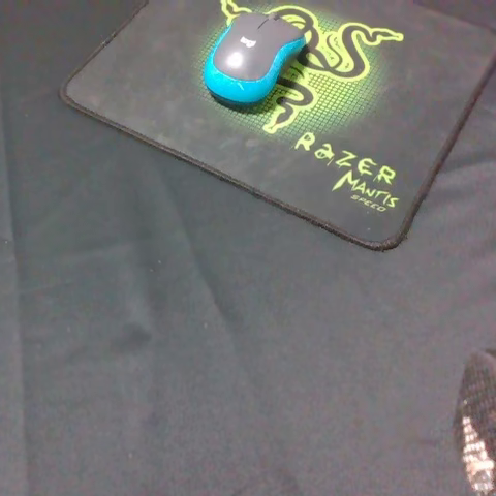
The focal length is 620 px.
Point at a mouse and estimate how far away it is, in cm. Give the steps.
Position in the image: (253, 58)
Edges: (220, 35), (277, 77)
Size in pixels = sqrt((277 - 220)^2 + (77 - 35)^2) = 71 px
Real size ≈ 5.1 cm
Depth = focal length * real size / size in pixels = 620 * 5.1 / 71 = 44.5 cm
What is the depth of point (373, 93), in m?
0.47
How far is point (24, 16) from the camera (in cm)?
52.5
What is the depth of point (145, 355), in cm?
36.0
